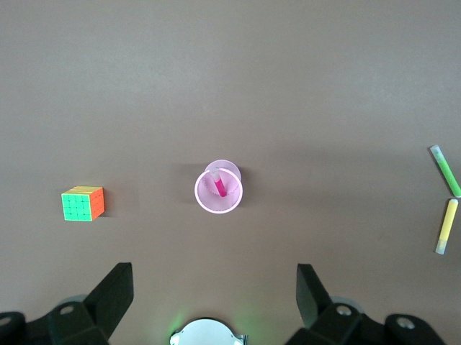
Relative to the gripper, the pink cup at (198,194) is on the left.
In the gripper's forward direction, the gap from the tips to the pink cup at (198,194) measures 37.5cm.
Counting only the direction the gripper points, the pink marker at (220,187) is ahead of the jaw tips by 43.6cm.
